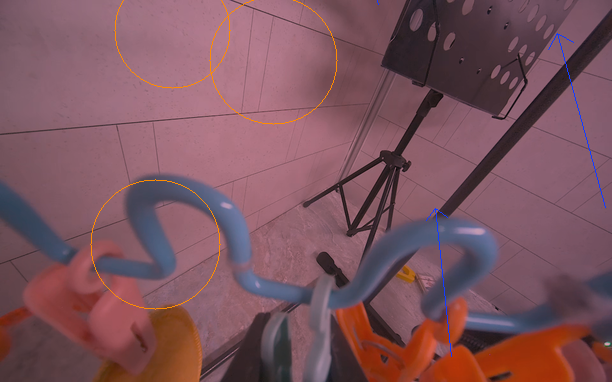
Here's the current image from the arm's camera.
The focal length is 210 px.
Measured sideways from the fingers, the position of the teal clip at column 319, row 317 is 0.8 centimeters right.
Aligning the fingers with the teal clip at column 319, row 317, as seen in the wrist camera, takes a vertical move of 1.8 centimeters up.
